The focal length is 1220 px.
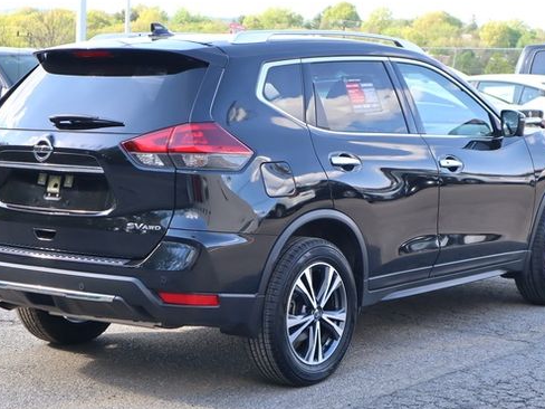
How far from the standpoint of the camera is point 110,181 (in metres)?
5.78

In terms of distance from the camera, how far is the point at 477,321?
25.7 ft

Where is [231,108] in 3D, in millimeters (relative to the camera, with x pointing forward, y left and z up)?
(5928, 199, 466)

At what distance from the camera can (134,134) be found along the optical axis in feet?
18.9

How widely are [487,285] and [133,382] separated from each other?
12.4ft

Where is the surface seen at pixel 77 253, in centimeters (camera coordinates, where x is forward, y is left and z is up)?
(583, 94, -23)

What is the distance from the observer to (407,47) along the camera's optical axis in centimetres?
746

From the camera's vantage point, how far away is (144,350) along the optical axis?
22.7ft

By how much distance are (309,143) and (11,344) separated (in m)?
2.16

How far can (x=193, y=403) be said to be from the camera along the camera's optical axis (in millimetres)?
5849

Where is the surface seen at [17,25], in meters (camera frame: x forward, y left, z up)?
(51.33, 10.78, 7.57)

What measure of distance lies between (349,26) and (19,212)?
149 feet

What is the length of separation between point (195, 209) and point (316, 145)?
88 centimetres

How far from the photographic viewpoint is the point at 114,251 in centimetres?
576

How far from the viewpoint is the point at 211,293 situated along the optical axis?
5713mm

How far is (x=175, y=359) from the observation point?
6.72 m

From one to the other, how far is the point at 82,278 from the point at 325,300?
1302mm

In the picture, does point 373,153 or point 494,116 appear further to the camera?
point 494,116

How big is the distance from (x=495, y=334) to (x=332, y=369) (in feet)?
5.06

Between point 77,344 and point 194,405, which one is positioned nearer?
point 194,405
